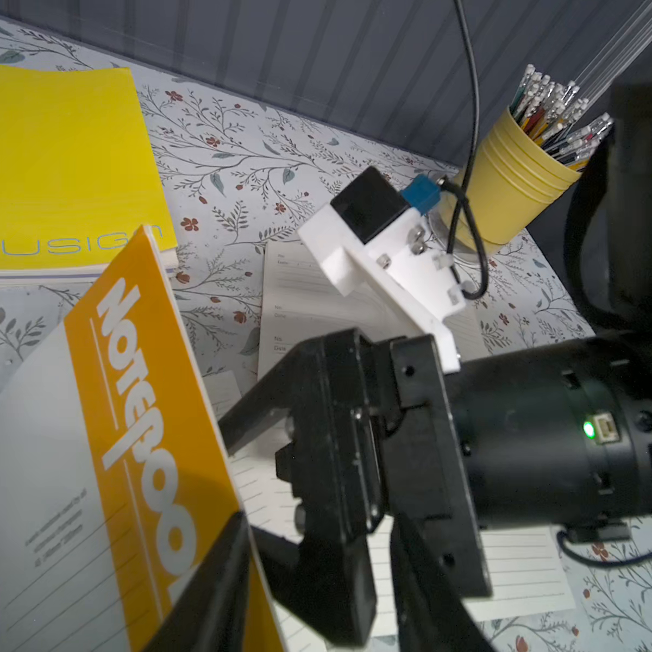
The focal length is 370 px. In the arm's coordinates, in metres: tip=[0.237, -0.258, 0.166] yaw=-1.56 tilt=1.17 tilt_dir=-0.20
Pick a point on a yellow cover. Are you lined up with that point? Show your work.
Yellow cover: at (35, 186)
Going straight down, the gripper lands at: (319, 532)
Error right in the picture ≈ -0.163 m
Error up in the picture ≈ 0.216 m
Picture right, in the arm's axes = (cos(yaw), sin(yaw)) = (cos(-1.56), sin(-1.56)) = (0.011, -1.000)
Picture up, in the arm's axes = (-sin(yaw), cos(yaw)) = (1.000, 0.011)
Move = error right × picture right + error up × picture up = -0.163 × (0.011, -1.000) + 0.216 × (1.000, 0.011) = (0.214, 0.165) m
New position = tip + move = (0.237, -0.258) + (0.214, 0.165) = (0.451, -0.093) m
Distance to move = √(0.214² + 0.165²) = 0.270 m
Lined up (within 0.02 m)? 0.270 ≥ 0.02, so no
